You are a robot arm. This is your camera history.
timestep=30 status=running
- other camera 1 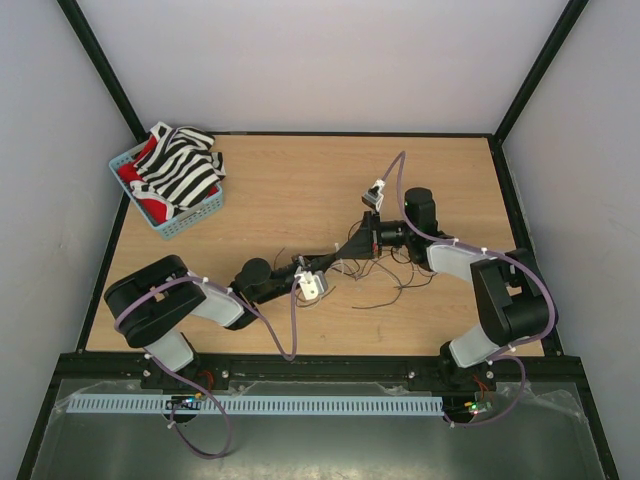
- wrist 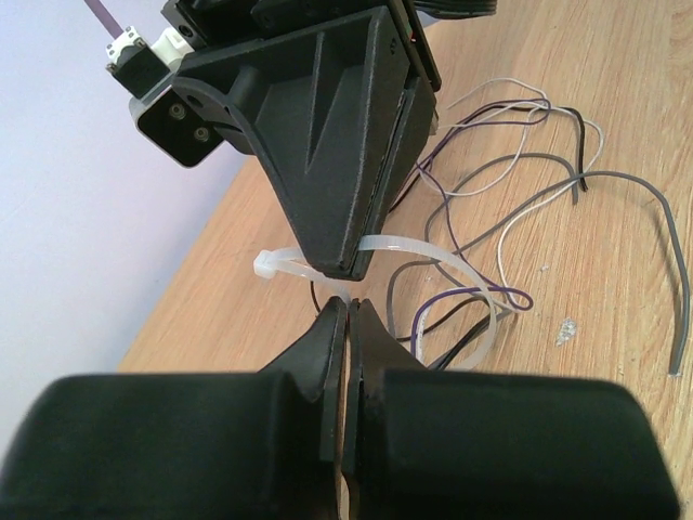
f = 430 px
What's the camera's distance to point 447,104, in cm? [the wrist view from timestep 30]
Along the camera's viewing axis, point 447,104 is 44.0 cm out.
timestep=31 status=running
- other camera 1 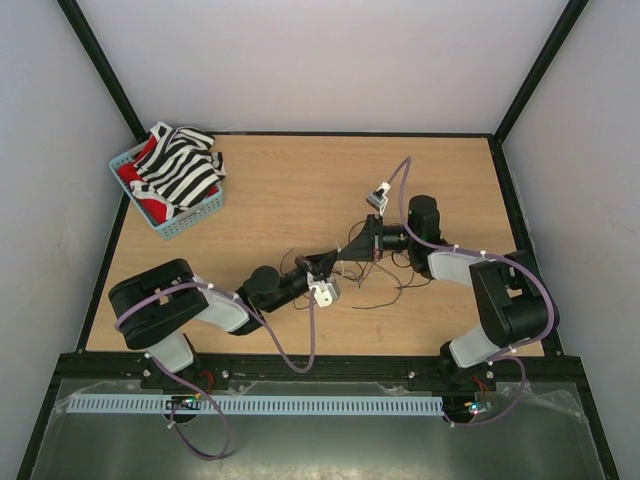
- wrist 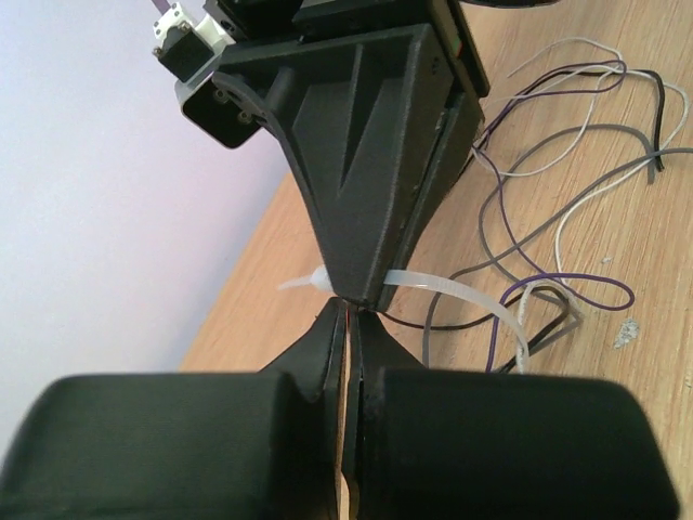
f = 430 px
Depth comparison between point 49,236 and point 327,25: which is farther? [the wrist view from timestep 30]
Of the two, point 49,236 and point 327,25, the farther is point 49,236.
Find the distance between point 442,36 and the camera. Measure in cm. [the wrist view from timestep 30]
The camera sees point 442,36 at a depth of 53.4 cm.
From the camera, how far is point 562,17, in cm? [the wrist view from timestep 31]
The depth of point 562,17 is 38.6 cm.
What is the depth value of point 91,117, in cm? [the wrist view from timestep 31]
Seen from the camera, point 91,117 lies at a depth of 53.9 cm.
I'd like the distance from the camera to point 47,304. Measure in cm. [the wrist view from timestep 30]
From the lens, point 47,304 is about 53.3 cm away.
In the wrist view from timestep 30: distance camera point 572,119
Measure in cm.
The scene depth at point 572,119 is 32.5 cm.
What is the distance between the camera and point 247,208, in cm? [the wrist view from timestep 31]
The distance between the lens and point 247,208 is 69.5 cm.
